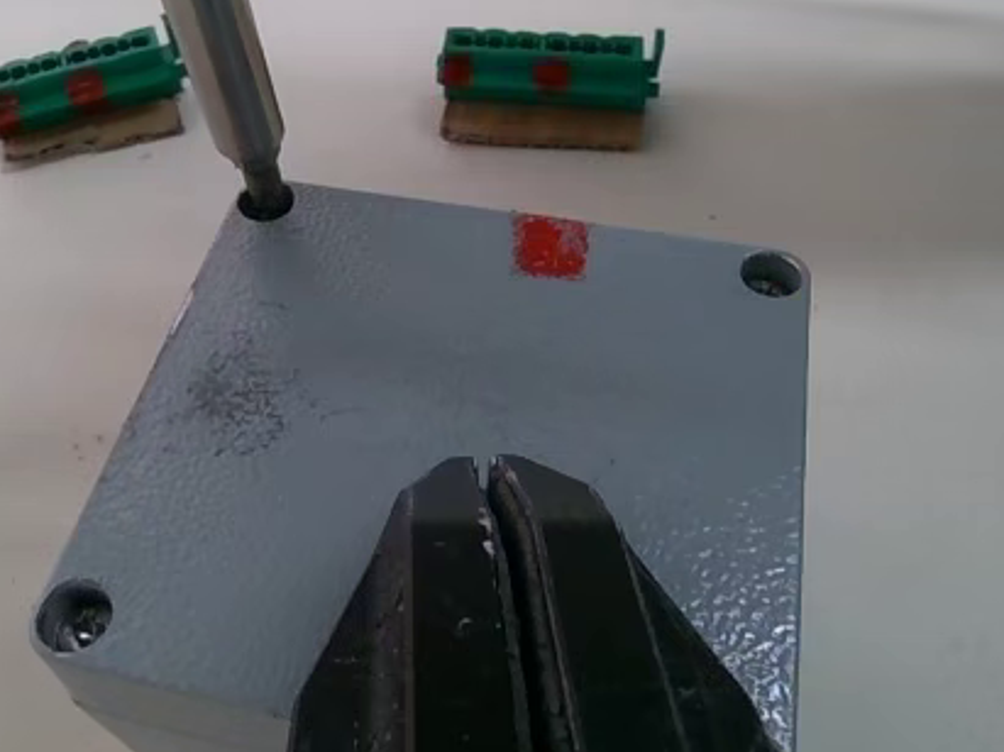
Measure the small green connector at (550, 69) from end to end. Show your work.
Physical span: about 4.8 cm
Edges: (438, 68), (658, 70)
Span in the image = sqrt((658 - 438)^2 + (70 - 68)^2) = 220 px
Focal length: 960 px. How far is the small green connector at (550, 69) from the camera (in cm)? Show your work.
Distance from the camera = focal length * physical span / span in the image = 960 * 4.8 / 220 = 20.9 cm
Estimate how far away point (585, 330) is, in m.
0.114
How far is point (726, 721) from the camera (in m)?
0.063
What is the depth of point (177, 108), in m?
0.225
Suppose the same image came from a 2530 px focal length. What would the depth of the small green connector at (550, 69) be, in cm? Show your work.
Distance from the camera = focal length * physical span / span in the image = 2530 * 4.8 / 220 = 55.2 cm
